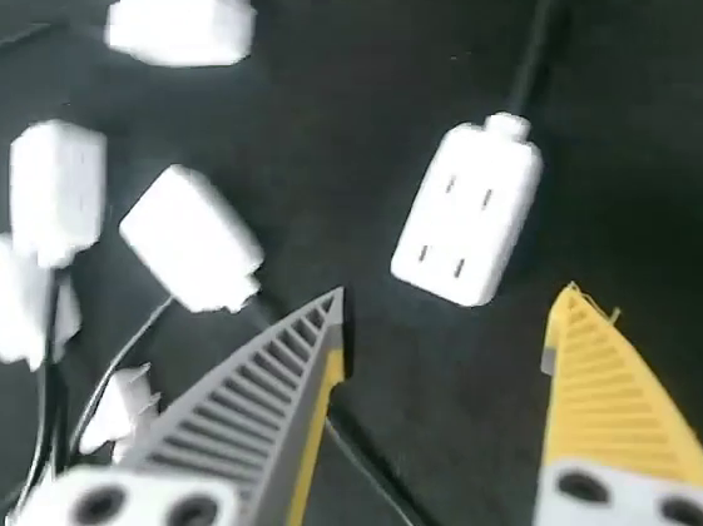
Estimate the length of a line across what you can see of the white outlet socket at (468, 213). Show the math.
Real size ≈ 5.3 cm
Endpoints: (435, 293), (510, 115)
Size in the image = √((510 - 435)² + (293 - 115)²) = 193 px
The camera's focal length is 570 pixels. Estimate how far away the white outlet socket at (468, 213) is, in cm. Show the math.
Distance = focal length · real size / size in the image = 570 · 5.3 / 193 = 15.7 cm
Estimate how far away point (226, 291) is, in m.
0.212
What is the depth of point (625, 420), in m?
0.087
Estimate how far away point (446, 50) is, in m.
0.200
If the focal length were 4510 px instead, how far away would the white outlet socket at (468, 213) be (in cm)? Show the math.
Distance = focal length · real size / size in the image = 4510 · 5.3 / 193 = 123.8 cm
